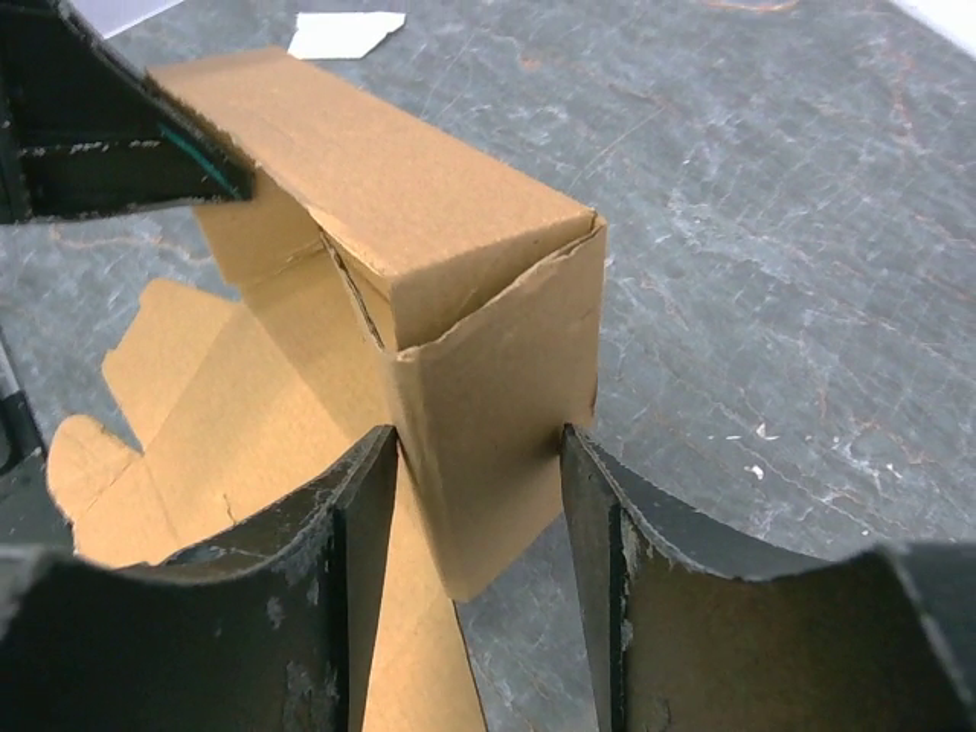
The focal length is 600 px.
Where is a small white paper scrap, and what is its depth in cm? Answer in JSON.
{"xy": [333, 37], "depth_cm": 49.7}
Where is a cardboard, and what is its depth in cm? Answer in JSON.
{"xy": [418, 282], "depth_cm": 11.9}
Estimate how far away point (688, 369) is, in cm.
36.9
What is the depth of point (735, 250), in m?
0.40
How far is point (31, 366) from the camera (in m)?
0.40
